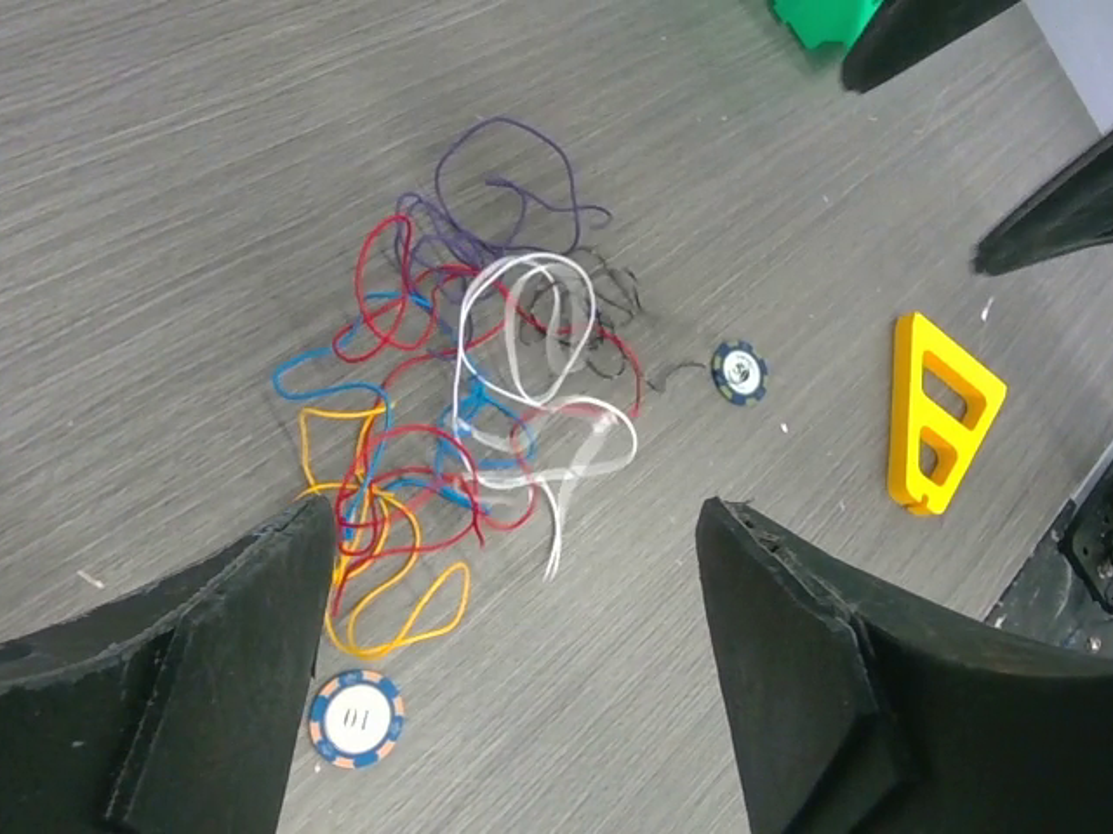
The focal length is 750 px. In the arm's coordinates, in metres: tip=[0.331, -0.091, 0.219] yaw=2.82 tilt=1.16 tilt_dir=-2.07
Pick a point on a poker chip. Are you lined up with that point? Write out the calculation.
Poker chip: at (359, 702)
Spot straight below the gripper: (348, 569)
Gap right in the picture ~ 0.008 m
Gap up in the picture ~ -0.056 m
Picture right, in the arm's axes = (cos(yaw), sin(yaw)) = (cos(2.82), sin(2.82)) = (-0.949, 0.316)
Picture up, in the arm's axes = (-sin(yaw), cos(yaw)) = (-0.316, -0.949)
Move = gap right * picture right + gap up * picture up = 0.008 * (-0.949, 0.316) + (-0.056) * (-0.316, -0.949) = (0.010, 0.056) m
Target = tip + move = (0.331, -0.091) + (0.010, 0.056) = (0.341, -0.035) m
Distance to move = sqrt(0.010**2 + 0.056**2) = 0.057 m
Lined up (within 0.02 m)? 0.057 >= 0.02, so no
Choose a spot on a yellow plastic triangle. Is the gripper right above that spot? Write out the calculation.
Yellow plastic triangle: at (922, 424)
Spot straight below the gripper: (348, 569)
Gap right in the picture ~ 0.358 m
Gap up in the picture ~ 0.101 m
Picture right, in the arm's axes = (cos(yaw), sin(yaw)) = (cos(2.82), sin(2.82)) = (-0.949, 0.316)
Picture up, in the arm's axes = (-sin(yaw), cos(yaw)) = (-0.316, -0.949)
Move = gap right * picture right + gap up * picture up = 0.358 * (-0.949, 0.316) + 0.101 * (-0.316, -0.949) = (-0.372, 0.017) m
Target = tip + move = (0.331, -0.091) + (-0.372, 0.017) = (-0.041, -0.074) m
Distance to move = sqrt((-0.372)**2 + 0.017**2) = 0.372 m
Lined up (within 0.02 m)? 0.372 >= 0.02, so no
